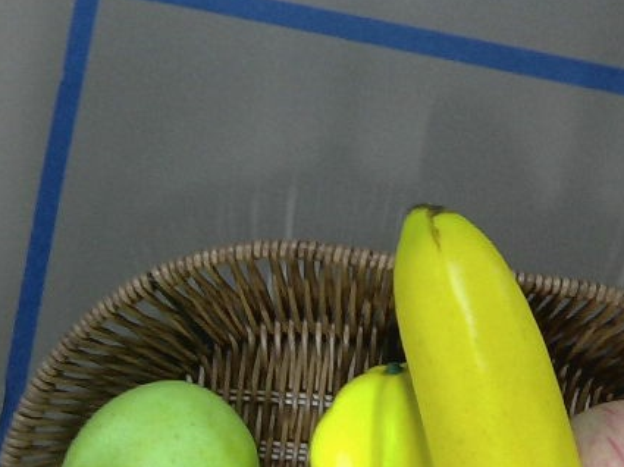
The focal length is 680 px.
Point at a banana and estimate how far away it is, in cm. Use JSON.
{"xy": [495, 420], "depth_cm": 19.1}
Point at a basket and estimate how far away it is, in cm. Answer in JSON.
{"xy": [269, 323], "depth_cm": 27.6}
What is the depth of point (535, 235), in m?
0.277
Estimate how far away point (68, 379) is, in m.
0.263
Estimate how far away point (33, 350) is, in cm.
30.1
